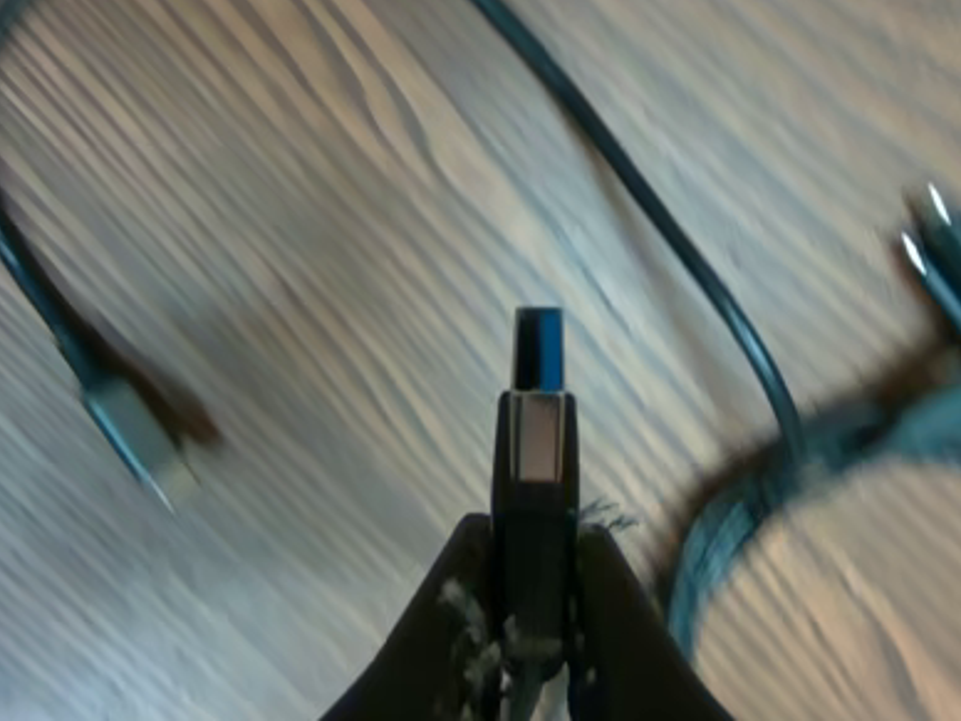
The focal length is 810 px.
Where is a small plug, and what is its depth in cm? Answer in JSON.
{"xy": [125, 415], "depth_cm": 17.5}
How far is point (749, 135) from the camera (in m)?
0.203
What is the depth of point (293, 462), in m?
0.187
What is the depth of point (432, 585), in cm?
7.5
